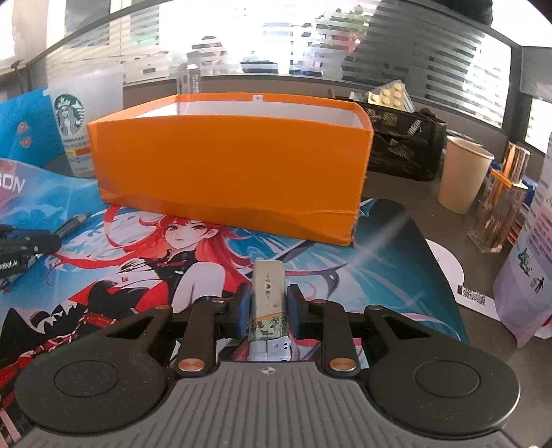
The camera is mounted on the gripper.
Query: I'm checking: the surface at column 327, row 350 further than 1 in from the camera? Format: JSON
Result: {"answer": true}
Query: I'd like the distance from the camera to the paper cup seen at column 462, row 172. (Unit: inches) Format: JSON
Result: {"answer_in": 10.0}
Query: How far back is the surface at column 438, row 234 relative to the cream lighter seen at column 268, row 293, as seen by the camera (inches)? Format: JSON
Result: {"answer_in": 4.6}
